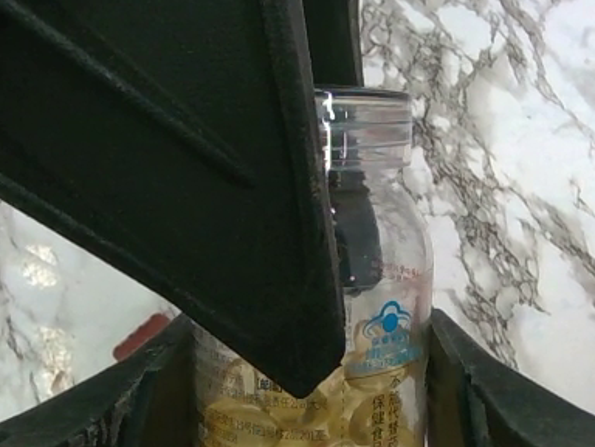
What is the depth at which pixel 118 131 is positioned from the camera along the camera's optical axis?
0.305 feet

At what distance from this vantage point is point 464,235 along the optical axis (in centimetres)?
43.9

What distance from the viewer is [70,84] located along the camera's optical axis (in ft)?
0.303

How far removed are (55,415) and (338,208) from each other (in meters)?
0.055

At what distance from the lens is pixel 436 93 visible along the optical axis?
486 millimetres

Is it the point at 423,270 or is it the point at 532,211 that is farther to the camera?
the point at 532,211

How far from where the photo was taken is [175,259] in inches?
3.78

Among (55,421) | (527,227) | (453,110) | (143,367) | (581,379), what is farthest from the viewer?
(453,110)

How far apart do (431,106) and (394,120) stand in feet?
1.273

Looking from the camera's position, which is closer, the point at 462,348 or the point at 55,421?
the point at 55,421

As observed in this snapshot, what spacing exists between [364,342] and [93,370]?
326mm

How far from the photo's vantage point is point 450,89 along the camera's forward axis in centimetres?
48.9

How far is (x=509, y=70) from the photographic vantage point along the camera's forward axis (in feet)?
1.635

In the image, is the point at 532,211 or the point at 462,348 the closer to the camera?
the point at 462,348

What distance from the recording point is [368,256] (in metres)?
0.107

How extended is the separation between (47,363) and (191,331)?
1.001 feet

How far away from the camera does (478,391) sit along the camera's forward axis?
9.0 cm

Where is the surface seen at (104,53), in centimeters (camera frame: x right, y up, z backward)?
(-2.7, 2.4, -8.8)

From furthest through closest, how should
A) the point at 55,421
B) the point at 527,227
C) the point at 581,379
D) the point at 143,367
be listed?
the point at 527,227 > the point at 581,379 > the point at 143,367 > the point at 55,421

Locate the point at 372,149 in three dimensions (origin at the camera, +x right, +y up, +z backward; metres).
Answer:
(0.014, 0.013, -0.110)

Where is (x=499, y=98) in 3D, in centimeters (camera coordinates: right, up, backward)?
(16.4, 10.1, -48.8)

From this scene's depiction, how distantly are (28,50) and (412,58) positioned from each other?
442 millimetres

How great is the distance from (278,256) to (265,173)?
1.3 centimetres
